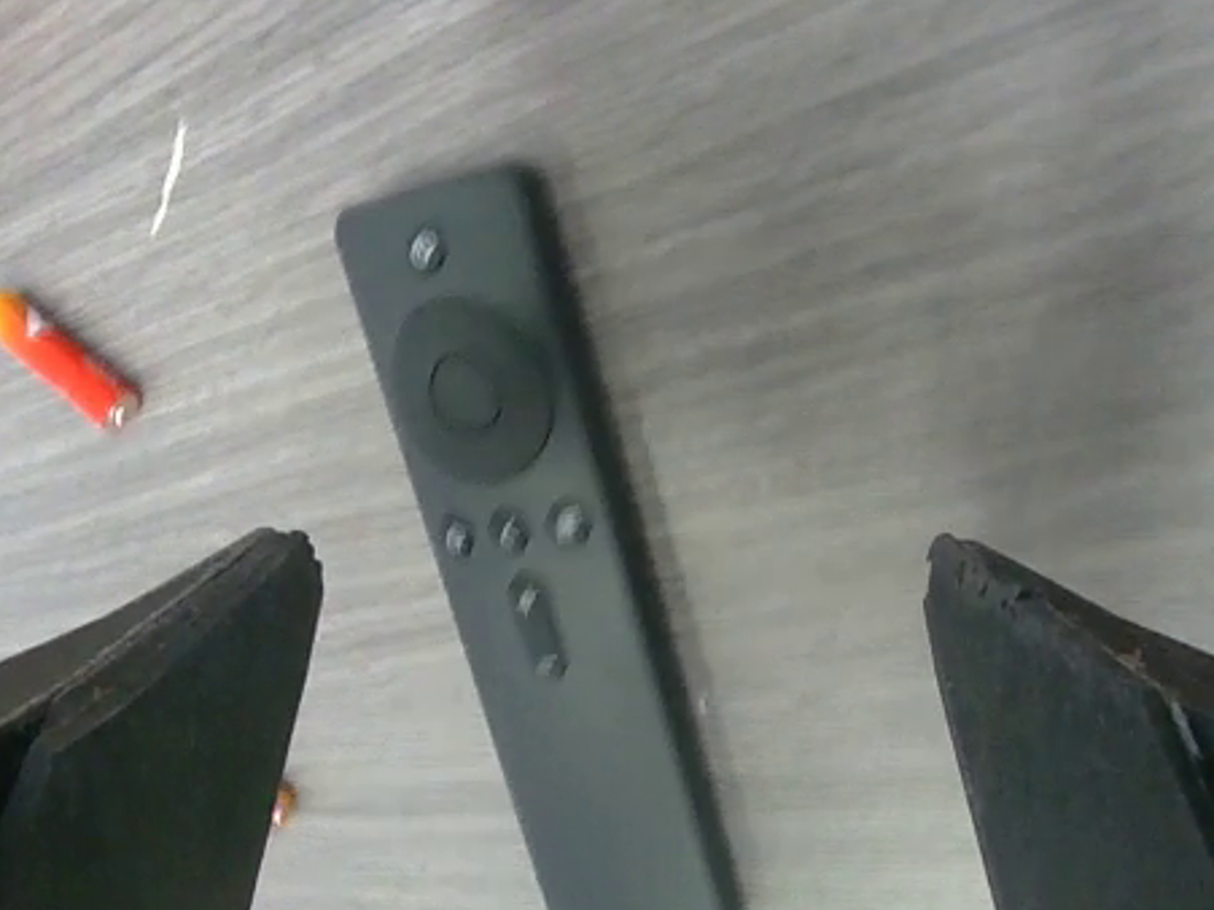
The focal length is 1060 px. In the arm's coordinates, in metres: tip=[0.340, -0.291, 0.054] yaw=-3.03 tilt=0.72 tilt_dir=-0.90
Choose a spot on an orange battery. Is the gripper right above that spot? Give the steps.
Orange battery: pixel (6, 319)
Going straight down, the gripper lands at: (707, 491)
Error right in the picture ≈ -0.167 m
Error up in the picture ≈ 0.018 m
Picture right, in the arm's axes = (cos(yaw), sin(yaw)) = (cos(-3.03), sin(-3.03)) = (-0.994, -0.111)
Picture up, in the arm's axes = (-sin(yaw), cos(yaw)) = (0.111, -0.994)
Move = error right * picture right + error up * picture up = -0.167 * (-0.994, -0.111) + 0.018 * (0.111, -0.994) = (0.168, 0.001) m
Goal = tip + move = (0.340, -0.291) + (0.168, 0.001) = (0.508, -0.290) m
Length of the move = sqrt(0.168^2 + 0.001^2) = 0.168 m
Lined up (within 0.02 m)? 0.168 >= 0.02, so no
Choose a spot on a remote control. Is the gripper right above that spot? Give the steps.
Remote control: pixel (456, 265)
Going straight down, the gripper lands at: (707, 491)
Error right in the picture ≈ -0.042 m
Error up in the picture ≈ 0.037 m
Picture right, in the arm's axes = (cos(yaw), sin(yaw)) = (cos(-3.03), sin(-3.03)) = (-0.994, -0.111)
Picture up, in the arm's axes = (-sin(yaw), cos(yaw)) = (0.111, -0.994)
Move = error right * picture right + error up * picture up = -0.042 * (-0.994, -0.111) + 0.037 * (0.111, -0.994) = (0.046, -0.032) m
Goal = tip + move = (0.340, -0.291) + (0.046, -0.032) = (0.386, -0.323) m
Length of the move = sqrt(0.046^2 + (-0.032)^2) = 0.056 m
Lined up (within 0.02 m)? 0.056 >= 0.02, so no
